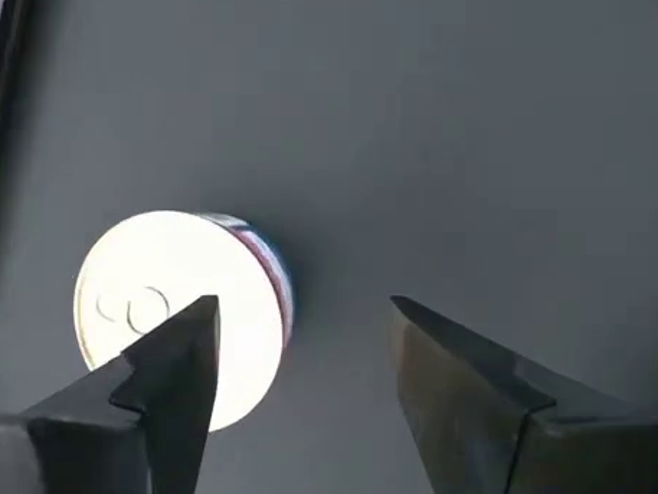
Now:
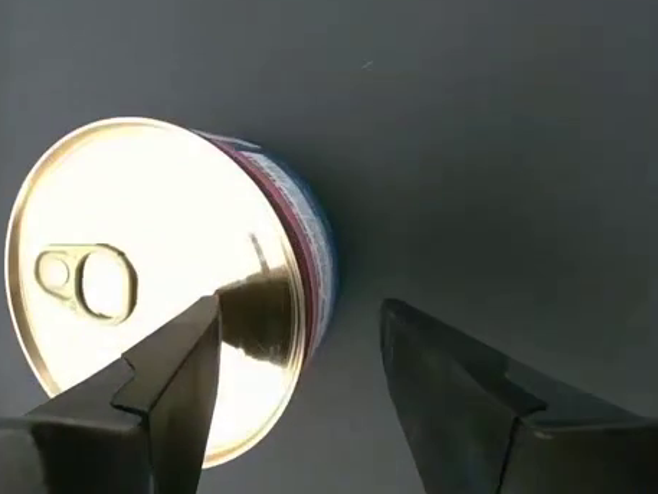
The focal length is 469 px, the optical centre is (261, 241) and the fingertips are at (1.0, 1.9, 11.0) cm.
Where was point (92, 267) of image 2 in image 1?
[139, 301]
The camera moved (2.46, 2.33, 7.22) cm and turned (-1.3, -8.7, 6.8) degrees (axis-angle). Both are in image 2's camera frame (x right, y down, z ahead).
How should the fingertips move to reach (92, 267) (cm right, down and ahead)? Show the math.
In image 1: (139, 301)
Lens distortion: small
Without the rotation = (139, 301) rotated by (1.3, 8.7, -6.8) degrees = (220, 298)
Disparity in x = 220 − 92 = 128 px
Pixels from centre = 220 − 261 = -41 px
Depth = (focal length × move right − pixels from centre × move ahead) ÷ disparity = (469 × 2.46 − (-41) × 7.22) ÷ 128 = (1153.74 − (-296.02)) ÷ 128 = 1449.76 ÷ 128 = 11.3 cm
Right of the camera = (x − centre x) × depth ÷ focal length = (92 − 261) × 11.3 ÷ 469 = -4.1 cm
Down from the camera = (y − centre y) × depth ÷ focal length = (267 − 241) × 11.3 ÷ 469 = 0.6 cm
Offset = (right, down, depth) − fingertips = (-4.1, 0.6, 11.3) − (1.0, 1.9, 11.0) = (-5.1, -1.3, 0.3) cm
Would closing now pinch that exact spot? no
